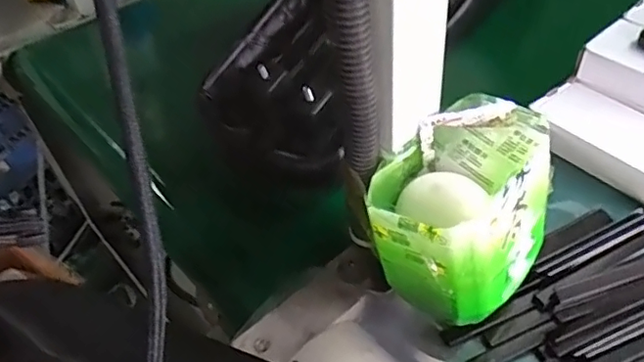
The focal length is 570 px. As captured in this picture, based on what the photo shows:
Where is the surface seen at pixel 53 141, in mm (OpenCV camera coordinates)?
(-416, -61, 882)

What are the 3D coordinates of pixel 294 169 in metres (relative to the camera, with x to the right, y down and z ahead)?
(-0.023, -0.009, 0.476)

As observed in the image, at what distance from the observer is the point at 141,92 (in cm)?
100.6

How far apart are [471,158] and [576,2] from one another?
34.92 inches

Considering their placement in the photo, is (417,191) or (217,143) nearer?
(417,191)

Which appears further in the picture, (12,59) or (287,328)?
(12,59)

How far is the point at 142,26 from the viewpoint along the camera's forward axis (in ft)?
2.913

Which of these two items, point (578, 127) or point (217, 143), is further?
point (217, 143)

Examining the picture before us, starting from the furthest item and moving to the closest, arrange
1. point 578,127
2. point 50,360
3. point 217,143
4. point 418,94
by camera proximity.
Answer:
point 217,143, point 578,127, point 418,94, point 50,360

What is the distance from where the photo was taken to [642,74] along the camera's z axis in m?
0.475

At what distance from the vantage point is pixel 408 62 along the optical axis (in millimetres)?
296

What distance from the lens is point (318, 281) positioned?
415 mm

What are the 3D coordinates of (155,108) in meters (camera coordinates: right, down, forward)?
(-0.318, -0.139, 1.085)

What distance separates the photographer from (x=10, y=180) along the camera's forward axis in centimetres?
145.3

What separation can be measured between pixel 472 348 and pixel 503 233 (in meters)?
0.102

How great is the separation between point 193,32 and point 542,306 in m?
0.797

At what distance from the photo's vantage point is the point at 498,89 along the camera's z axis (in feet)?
2.483

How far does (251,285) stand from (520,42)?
0.494 meters

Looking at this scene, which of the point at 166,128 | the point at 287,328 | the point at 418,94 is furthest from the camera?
the point at 166,128

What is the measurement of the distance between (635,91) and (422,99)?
0.863ft

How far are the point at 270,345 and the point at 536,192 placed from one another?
20.0 cm

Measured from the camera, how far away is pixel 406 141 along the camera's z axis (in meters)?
0.334

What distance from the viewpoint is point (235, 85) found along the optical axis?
0.556 m
